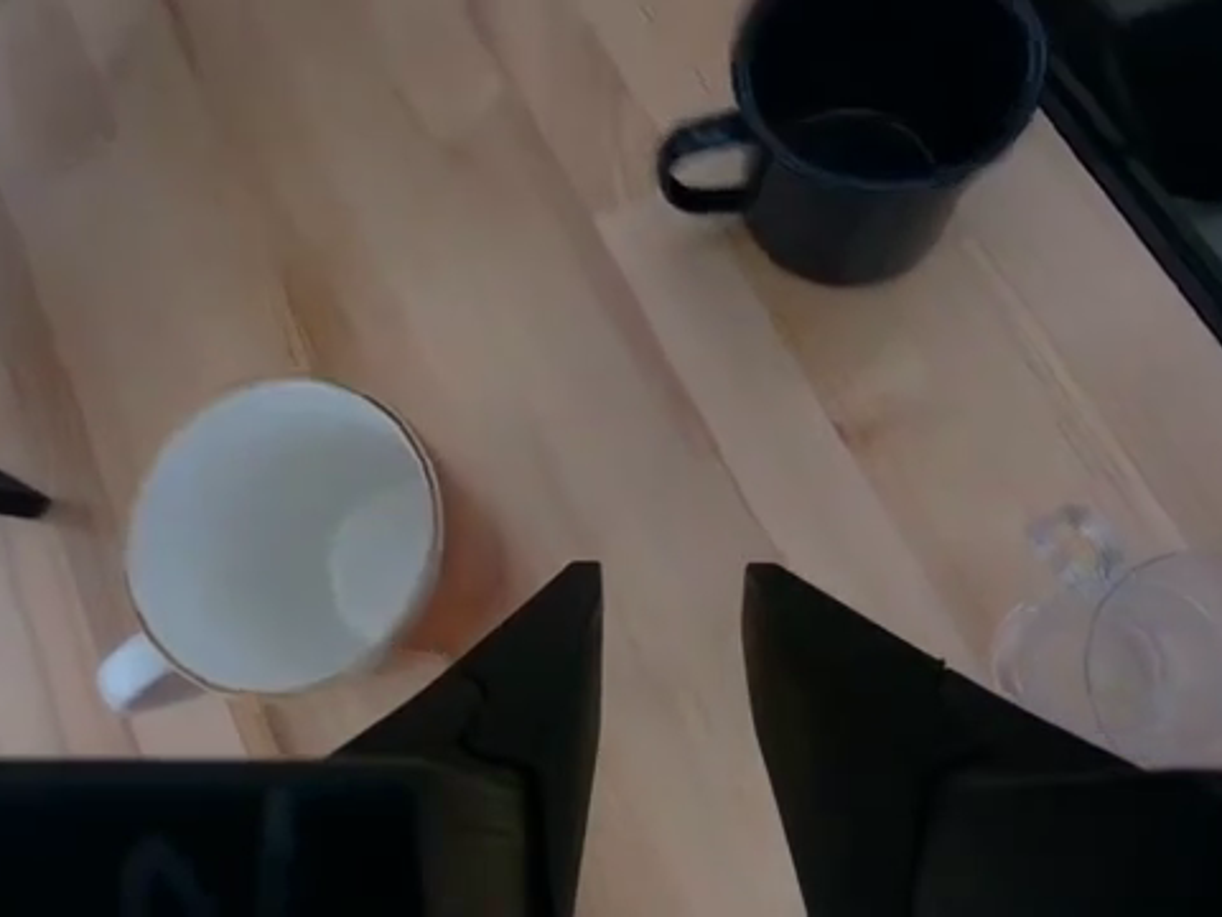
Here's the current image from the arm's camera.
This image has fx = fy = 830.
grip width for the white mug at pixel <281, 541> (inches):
4
